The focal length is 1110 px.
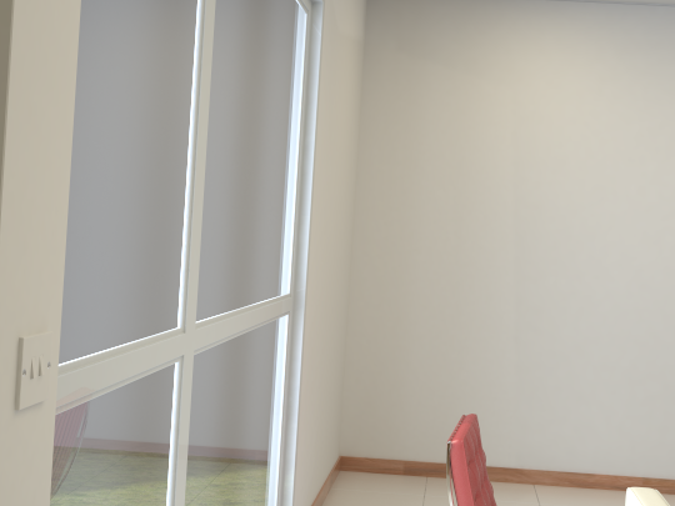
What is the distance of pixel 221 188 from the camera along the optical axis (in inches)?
142

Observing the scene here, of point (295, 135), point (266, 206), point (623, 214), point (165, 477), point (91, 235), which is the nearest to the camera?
point (91, 235)

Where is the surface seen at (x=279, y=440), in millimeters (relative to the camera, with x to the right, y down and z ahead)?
(-266, 866, 5163)

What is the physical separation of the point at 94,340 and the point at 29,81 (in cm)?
96

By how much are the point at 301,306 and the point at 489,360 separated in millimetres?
2362

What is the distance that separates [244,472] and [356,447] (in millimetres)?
3086

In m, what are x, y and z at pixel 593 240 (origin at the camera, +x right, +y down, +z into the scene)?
(1.67, -0.08, 7.16)

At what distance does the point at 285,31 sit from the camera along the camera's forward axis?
15.1 ft

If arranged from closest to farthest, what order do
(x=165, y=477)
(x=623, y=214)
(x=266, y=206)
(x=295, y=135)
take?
(x=165, y=477) < (x=266, y=206) < (x=295, y=135) < (x=623, y=214)

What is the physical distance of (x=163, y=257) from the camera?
2.96 metres

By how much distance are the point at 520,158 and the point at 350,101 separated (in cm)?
128

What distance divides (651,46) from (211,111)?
14.8 ft

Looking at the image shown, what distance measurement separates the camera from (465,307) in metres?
7.26

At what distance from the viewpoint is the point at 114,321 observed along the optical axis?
2.58 metres

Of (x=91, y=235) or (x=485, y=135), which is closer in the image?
(x=91, y=235)

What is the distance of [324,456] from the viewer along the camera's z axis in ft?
21.2

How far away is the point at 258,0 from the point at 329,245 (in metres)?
2.25

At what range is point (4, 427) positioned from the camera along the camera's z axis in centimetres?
160

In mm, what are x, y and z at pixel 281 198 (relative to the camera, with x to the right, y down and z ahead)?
(-237, -238, 4793)

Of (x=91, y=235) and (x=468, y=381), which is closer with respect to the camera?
(x=91, y=235)

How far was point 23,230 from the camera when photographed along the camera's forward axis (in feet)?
5.30

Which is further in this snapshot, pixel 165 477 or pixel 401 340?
pixel 401 340

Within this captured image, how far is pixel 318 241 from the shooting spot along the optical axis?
5.57 m
